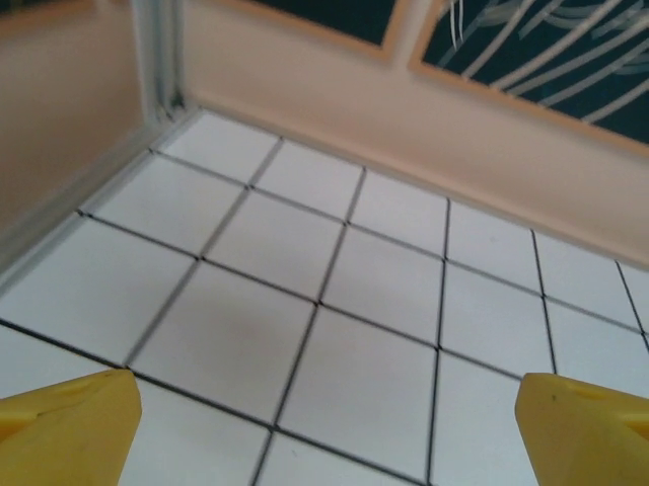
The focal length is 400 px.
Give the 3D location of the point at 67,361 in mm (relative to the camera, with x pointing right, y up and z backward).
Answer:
(-156, -71, -242)

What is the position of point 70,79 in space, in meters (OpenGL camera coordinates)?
(-0.220, 0.145, -0.346)

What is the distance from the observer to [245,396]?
25.4 cm

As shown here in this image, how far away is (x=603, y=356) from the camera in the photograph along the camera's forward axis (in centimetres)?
34.6

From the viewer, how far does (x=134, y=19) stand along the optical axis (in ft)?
1.305

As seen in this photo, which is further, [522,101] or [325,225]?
[522,101]

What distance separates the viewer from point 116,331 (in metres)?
0.263

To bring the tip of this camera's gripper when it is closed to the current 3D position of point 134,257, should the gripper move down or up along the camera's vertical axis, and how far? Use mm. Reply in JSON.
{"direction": "up", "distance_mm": 25}

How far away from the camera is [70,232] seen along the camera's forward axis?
1.004 ft

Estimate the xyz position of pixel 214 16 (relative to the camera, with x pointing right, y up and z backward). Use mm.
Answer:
(-116, 246, -427)

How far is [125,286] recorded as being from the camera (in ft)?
0.940

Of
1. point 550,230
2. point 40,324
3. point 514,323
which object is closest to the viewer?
point 40,324

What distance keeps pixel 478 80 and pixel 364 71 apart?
0.381ft

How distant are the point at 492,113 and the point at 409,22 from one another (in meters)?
0.126

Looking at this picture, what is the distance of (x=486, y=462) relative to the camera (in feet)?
0.852

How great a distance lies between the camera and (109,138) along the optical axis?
1.342 feet

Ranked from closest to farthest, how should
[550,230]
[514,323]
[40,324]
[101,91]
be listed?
[40,324]
[514,323]
[101,91]
[550,230]

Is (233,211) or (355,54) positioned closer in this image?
(233,211)

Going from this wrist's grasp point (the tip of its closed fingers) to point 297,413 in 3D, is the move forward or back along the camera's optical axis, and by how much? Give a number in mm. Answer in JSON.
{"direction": "forward", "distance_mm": 160}

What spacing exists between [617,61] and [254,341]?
0.401 metres

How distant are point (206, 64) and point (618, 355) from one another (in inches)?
20.21

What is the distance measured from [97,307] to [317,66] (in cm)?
32.3

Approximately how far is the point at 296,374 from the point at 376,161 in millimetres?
284

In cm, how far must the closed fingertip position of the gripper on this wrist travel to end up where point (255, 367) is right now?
18.7

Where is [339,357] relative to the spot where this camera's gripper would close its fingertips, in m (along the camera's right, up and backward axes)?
(0.010, -0.047, -0.194)

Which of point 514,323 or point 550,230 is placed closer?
point 514,323

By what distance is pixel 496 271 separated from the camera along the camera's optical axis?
388mm
